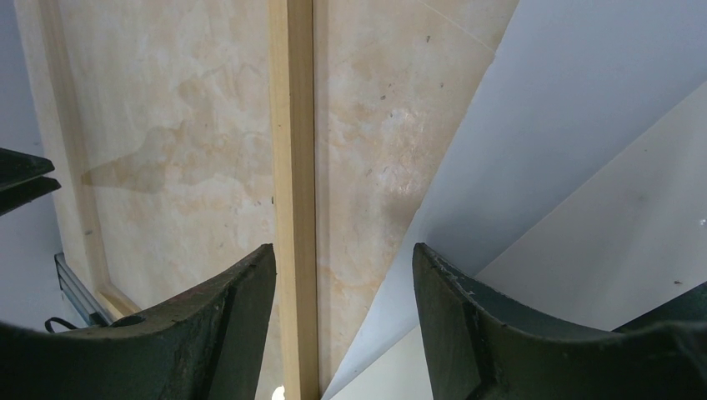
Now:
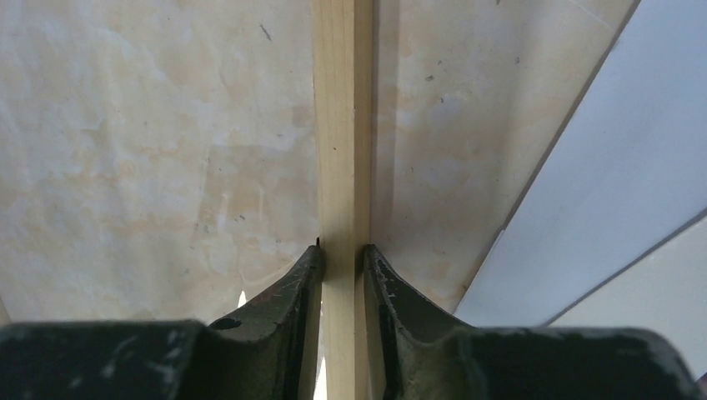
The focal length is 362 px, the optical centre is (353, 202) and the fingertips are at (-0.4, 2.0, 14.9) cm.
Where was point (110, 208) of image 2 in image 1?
[179, 190]
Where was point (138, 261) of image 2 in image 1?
[192, 234]
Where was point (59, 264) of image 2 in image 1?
[145, 233]
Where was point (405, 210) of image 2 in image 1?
[365, 204]
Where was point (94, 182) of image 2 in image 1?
[172, 168]
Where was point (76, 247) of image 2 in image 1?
[156, 219]
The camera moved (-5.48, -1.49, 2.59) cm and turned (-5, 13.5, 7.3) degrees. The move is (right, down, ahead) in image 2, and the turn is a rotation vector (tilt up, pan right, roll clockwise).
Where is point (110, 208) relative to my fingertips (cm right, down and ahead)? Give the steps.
Same point in image 1: (179, 190)
Lens distortion: small
With the camera's turn undone = (179, 190) rotated by (5, -13.5, -7.3) degrees = (55, 186)
Shift in x = 55 − 110 = -55 px
Pixels from centre = 55 − 353 = -298 px
Depth = (focal length × move right − pixels from centre × move ahead) ÷ shift = (362 × (-5.48) − (-298) × 2.59) ÷ (-55) = (-1983.76 − (-771.82)) ÷ (-55) = -1211.94 ÷ (-55) = 22.0 cm
Right of the camera ≈ -15.0 cm
Down from the camera ≈ 0.4 cm
From the fingertips = (right, down, depth) − fingertips = (-15.0, 0.4, 22.0) − (-0.4, 2.0, 14.9) = (-14.6, -1.6, 7.1) cm
Between the fingers? no
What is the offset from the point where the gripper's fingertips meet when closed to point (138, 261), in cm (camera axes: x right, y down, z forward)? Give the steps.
Same point in image 1: (192, 234)
Lens distortion: small
With the camera's turn undone = (192, 234) rotated by (5, -13.5, -7.3) degrees = (82, 234)
Shift in x = 82 − 138 = -56 px
Pixels from centre = 82 − 353 = -271 px
Depth = (focal length × move right − pixels from centre × move ahead) ÷ shift = (362 × (-5.48) − (-271) × 2.59) ÷ (-56) = (-1983.76 − (-701.89)) ÷ (-56) = -1281.87 ÷ (-56) = 22.9 cm
Right of the camera ≈ -13.8 cm
Down from the camera ≈ 3.8 cm
From the fingertips = (right, down, depth) − fingertips = (-13.8, 3.8, 22.9) − (-0.4, 2.0, 14.9) = (-13.4, 1.8, 8.0) cm
Between the fingers? no
